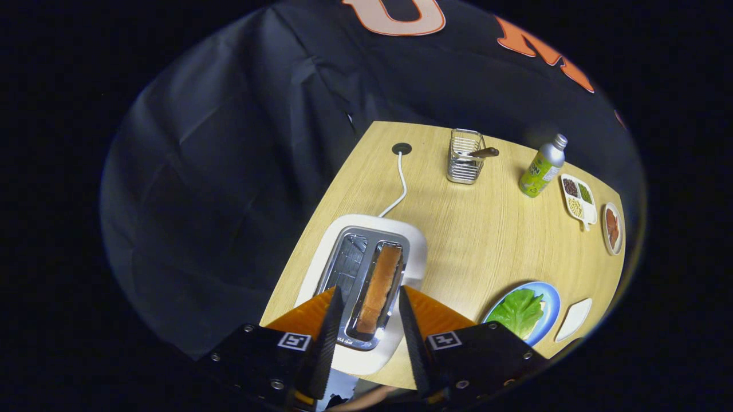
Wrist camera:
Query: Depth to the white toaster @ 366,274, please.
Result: 18.3 centimeters.
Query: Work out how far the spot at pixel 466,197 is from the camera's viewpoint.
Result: 38.4 centimeters.
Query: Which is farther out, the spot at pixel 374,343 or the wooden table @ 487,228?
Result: The wooden table @ 487,228.
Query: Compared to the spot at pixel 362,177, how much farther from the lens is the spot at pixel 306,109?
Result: 16.1 centimeters.
